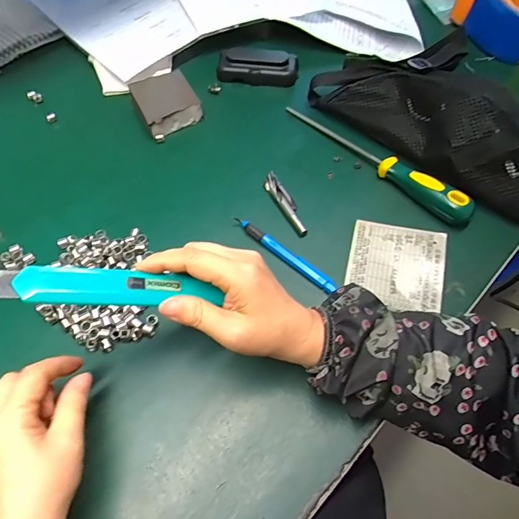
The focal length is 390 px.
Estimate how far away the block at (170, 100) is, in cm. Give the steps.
Edge pixels: (155, 76), (178, 130)
True size across the line of sight ≈ 7.3 cm
Apparent size = √((178 − 155)² + (130 − 76)²) = 59 px
Depth = focal length × true size ÷ apparent size = 390 × 7.3 ÷ 59 = 48.3 cm
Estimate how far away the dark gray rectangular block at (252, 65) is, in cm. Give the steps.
Edge pixels: (217, 64), (298, 71)
True size across the line of sight ≈ 10.6 cm
Apparent size = √((298 − 217)² + (71 − 64)²) = 81 px
Depth = focal length × true size ÷ apparent size = 390 × 10.6 ÷ 81 = 51.0 cm
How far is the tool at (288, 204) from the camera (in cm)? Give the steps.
Edge pixels: (266, 176), (307, 233)
True size across the line of sight ≈ 7.3 cm
Apparent size = √((307 − 266)² + (233 − 176)²) = 70 px
Depth = focal length × true size ÷ apparent size = 390 × 7.3 ÷ 70 = 40.7 cm
